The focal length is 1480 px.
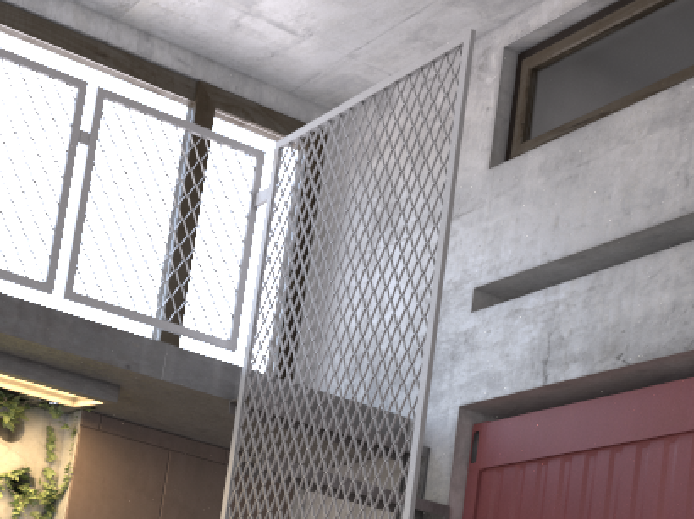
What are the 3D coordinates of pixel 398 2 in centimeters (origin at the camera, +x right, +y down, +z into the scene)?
(23, -116, 739)

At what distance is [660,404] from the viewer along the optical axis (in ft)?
19.2

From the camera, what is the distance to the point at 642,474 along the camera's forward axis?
585 cm

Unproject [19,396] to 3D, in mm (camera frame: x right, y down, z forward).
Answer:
(-1518, 618, 6846)

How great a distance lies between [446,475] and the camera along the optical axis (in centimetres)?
668

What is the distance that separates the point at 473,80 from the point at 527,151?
1.98ft

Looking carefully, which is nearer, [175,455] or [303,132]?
[303,132]

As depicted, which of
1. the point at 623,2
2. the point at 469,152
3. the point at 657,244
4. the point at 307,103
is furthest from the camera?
the point at 307,103

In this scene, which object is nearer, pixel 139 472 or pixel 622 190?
pixel 622 190

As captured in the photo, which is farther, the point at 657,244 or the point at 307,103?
the point at 307,103

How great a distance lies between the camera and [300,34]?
775 cm

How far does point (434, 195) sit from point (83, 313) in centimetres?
180

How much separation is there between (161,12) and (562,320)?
8.80 feet

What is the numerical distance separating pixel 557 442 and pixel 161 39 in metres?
3.10

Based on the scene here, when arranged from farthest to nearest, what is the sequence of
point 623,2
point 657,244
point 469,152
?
point 469,152
point 623,2
point 657,244

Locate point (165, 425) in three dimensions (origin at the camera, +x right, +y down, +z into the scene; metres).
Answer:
(-0.87, 0.78, 7.09)

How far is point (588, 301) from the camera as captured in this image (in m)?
6.27

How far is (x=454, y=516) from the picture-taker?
21.7 feet

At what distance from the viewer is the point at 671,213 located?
6.03 meters

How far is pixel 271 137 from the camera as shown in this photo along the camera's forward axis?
27.0 ft

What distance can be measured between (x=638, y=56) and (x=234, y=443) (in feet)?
7.70

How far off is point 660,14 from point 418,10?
125 centimetres

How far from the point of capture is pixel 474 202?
7183 millimetres
